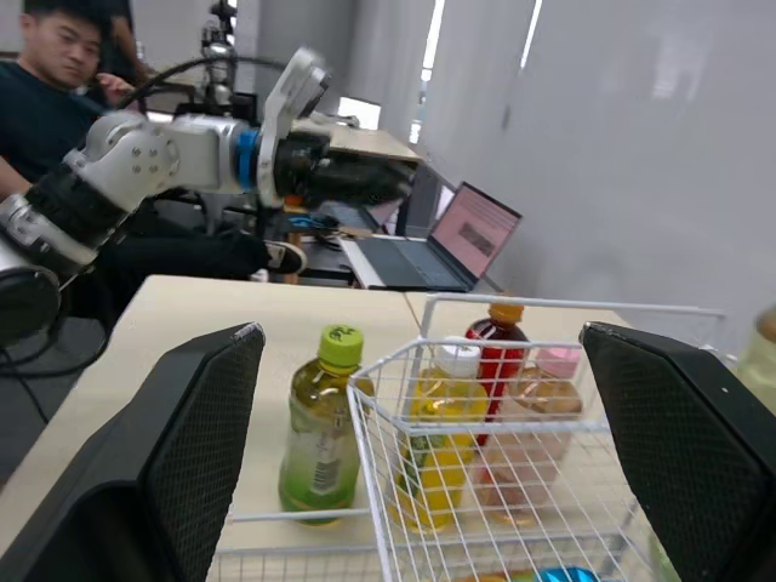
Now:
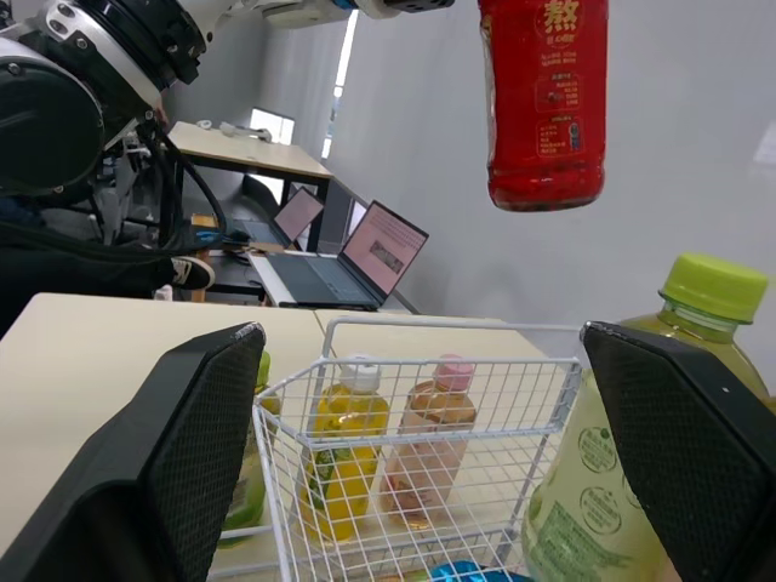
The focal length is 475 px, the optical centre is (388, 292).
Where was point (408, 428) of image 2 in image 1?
[509, 417]
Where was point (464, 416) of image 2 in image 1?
[570, 406]
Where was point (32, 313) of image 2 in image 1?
[145, 292]
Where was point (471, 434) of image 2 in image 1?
[581, 427]
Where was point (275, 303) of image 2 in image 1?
[365, 286]
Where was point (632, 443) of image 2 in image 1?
on the gripper
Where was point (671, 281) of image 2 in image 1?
out of view
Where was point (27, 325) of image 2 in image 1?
[141, 304]
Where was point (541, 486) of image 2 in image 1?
hidden
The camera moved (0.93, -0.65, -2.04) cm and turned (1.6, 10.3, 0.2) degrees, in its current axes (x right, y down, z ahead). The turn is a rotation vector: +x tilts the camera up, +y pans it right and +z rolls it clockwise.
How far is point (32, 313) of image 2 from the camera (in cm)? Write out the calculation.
Same point in image 1: (145, 292)
Lens distortion: small
Corrected for the turn = (145, 292) rotated by (-1.6, -10.3, -0.2) degrees = (25, 307)
Disparity in x = 25 - 32 = -7 px, too small to triangulate
Depth by eye ≈ 58.9 cm
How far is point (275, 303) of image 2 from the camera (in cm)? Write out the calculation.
Same point in image 1: (365, 286)
Lens distortion: small
Corrected for the turn = (365, 286) rotated by (-1.6, -10.3, -0.2) degrees = (278, 300)
Disparity in x = 278 - 275 = 3 px, too small to triangulate
Depth by eye ≈ 101.4 cm
